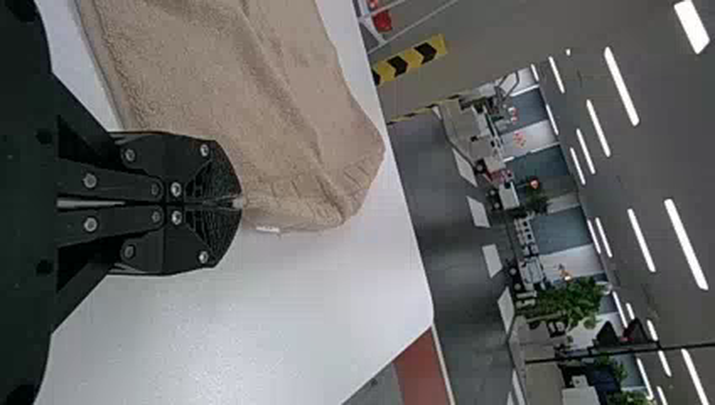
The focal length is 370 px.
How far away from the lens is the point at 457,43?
2.165 m

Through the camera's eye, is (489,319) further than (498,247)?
No

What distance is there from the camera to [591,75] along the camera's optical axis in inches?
268.02

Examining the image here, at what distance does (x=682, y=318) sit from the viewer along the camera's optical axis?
609.2 cm

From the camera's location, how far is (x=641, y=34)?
4257mm

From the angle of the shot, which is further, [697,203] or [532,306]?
[532,306]

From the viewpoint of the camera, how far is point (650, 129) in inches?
194.29

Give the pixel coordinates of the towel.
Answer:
(279, 108)

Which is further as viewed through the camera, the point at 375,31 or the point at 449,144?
the point at 449,144

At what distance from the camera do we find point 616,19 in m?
2.316

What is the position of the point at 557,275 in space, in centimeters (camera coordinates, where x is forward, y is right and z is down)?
(1266.6, 676.0, 260.7)

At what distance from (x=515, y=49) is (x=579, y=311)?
710.3 centimetres

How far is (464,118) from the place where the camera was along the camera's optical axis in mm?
7254

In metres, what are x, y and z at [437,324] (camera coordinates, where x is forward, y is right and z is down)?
(3.204, 0.654, 1.086)

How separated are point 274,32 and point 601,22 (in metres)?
2.694

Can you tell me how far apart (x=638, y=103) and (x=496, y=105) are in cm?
597.9

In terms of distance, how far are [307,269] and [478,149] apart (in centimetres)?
864.0

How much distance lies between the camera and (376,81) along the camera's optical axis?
7.816 ft
